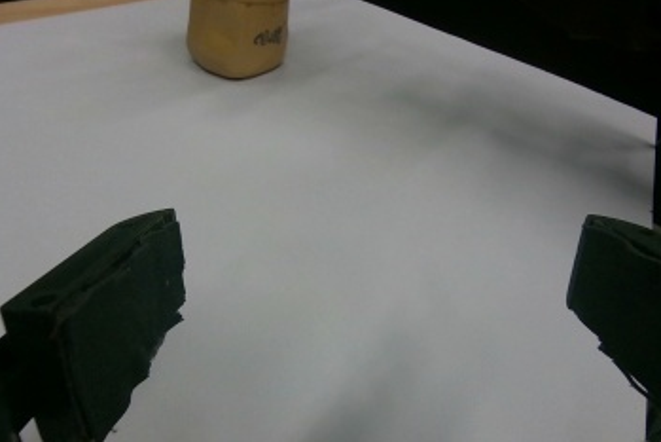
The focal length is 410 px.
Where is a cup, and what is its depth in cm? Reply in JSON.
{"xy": [237, 33], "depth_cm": 31.0}
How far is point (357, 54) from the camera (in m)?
0.421
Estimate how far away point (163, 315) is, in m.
0.080
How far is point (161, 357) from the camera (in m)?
0.163
